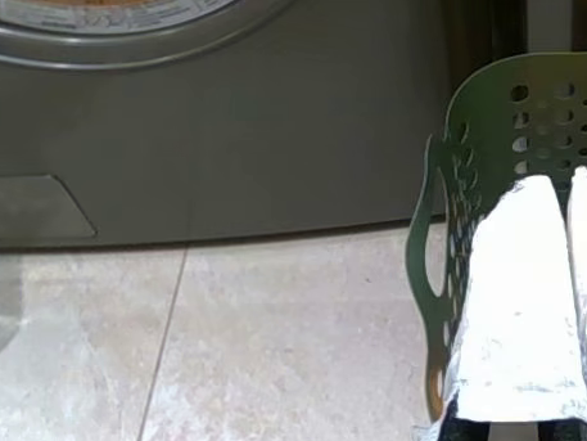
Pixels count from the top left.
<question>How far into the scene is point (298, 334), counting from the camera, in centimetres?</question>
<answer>approx. 96.5 cm</answer>
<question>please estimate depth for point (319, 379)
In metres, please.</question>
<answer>approx. 0.924 m</answer>
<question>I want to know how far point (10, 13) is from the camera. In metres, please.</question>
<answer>approx. 0.855 m</answer>
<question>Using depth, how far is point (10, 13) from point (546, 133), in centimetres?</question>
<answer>approx. 51.0 cm</answer>
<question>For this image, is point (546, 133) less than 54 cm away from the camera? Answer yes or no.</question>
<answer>no</answer>
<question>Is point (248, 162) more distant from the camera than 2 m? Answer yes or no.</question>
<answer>no</answer>
